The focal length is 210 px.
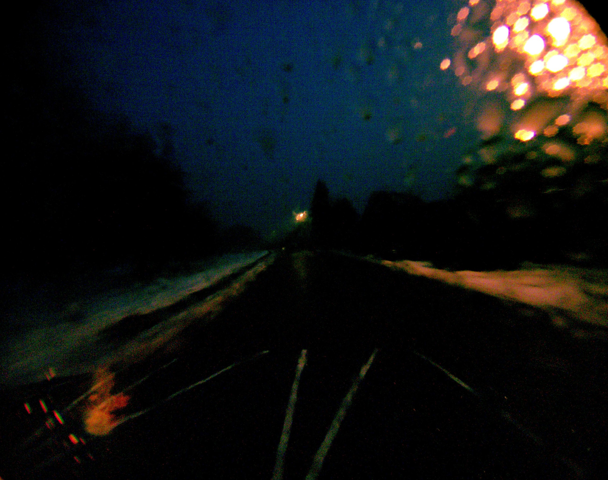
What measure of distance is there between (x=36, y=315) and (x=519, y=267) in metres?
17.9

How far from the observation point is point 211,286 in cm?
805

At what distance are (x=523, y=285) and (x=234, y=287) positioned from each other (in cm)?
940

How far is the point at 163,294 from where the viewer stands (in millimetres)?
6961

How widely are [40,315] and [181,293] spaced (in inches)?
168

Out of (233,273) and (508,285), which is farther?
(233,273)

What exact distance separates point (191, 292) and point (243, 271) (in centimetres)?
472

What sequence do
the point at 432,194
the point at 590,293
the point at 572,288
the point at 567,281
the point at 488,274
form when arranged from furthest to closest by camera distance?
the point at 488,274
the point at 567,281
the point at 572,288
the point at 590,293
the point at 432,194

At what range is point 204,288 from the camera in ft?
25.2

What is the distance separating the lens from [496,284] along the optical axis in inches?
283

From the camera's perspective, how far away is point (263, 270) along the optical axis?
39.1 ft

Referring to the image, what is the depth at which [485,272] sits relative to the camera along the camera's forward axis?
33.8 feet

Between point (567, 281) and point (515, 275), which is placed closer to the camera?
point (567, 281)

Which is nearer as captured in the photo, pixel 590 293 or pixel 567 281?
pixel 590 293

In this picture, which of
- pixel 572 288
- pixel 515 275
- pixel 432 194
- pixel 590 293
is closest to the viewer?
pixel 432 194

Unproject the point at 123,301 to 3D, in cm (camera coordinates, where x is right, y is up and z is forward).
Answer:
(-561, -183, 661)

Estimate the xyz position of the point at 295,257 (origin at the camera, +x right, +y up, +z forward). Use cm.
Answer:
(-98, -160, 2190)

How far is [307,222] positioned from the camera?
72378 millimetres

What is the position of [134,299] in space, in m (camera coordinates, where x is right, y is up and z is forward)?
(-5.37, -1.79, 6.73)

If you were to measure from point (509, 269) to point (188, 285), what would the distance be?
13.2m

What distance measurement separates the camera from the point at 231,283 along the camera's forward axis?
8.82 meters

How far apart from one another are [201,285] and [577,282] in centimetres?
1349

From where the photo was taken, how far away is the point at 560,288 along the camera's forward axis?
6.66 m
